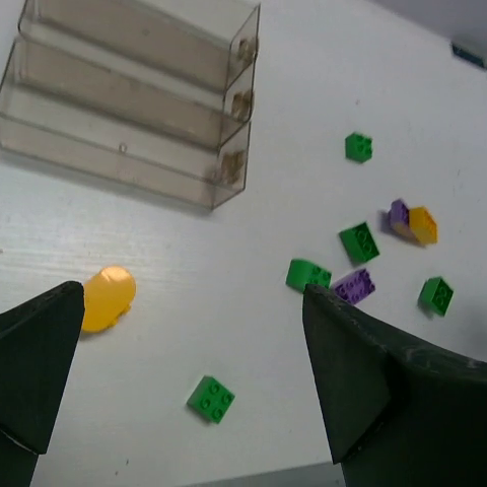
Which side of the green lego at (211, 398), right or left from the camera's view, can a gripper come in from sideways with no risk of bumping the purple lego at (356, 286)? left
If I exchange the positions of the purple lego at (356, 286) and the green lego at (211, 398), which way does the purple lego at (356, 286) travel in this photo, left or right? left
